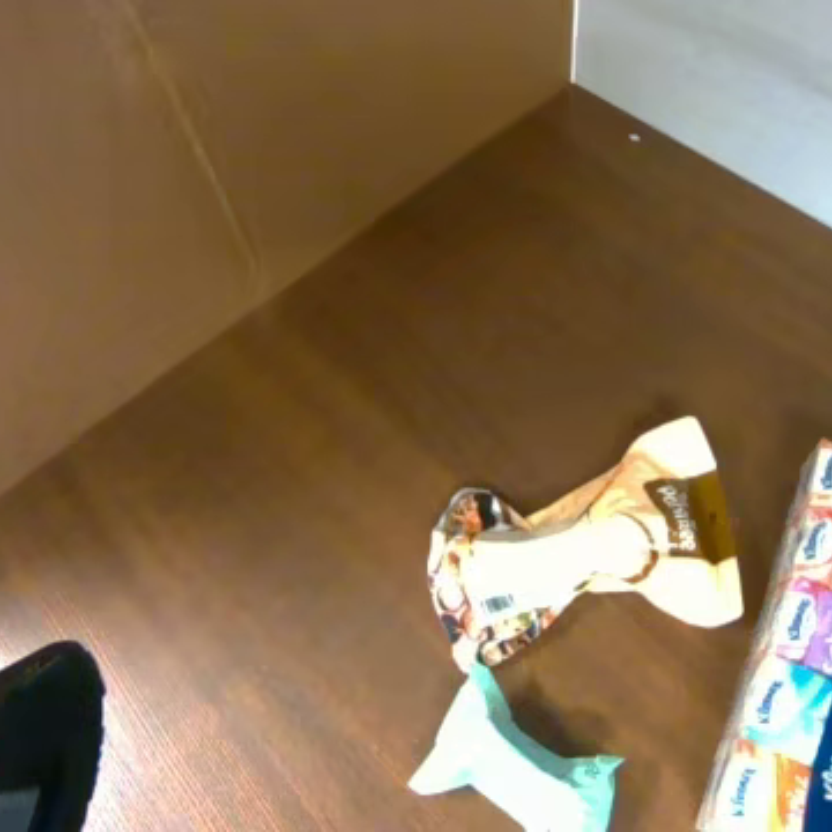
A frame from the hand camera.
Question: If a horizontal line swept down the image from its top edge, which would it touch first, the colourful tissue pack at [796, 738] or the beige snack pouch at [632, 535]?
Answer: the beige snack pouch

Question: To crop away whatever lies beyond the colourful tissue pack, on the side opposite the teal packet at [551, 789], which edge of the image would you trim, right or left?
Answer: right

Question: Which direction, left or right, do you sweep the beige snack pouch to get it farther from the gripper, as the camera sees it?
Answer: right

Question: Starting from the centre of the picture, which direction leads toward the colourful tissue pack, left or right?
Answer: right

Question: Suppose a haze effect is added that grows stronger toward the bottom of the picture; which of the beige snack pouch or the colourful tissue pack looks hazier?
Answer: the colourful tissue pack

